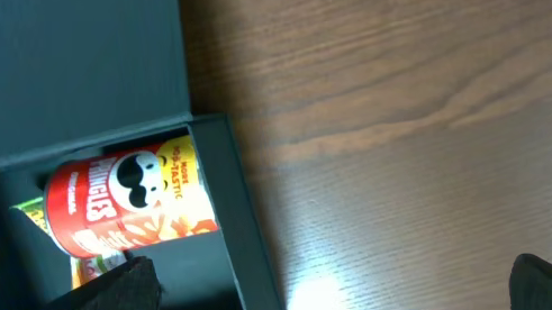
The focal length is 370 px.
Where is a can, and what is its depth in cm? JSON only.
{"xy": [127, 201], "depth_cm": 21.8}
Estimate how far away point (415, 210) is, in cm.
29.8
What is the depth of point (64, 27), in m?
0.221
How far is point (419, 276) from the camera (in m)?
0.307
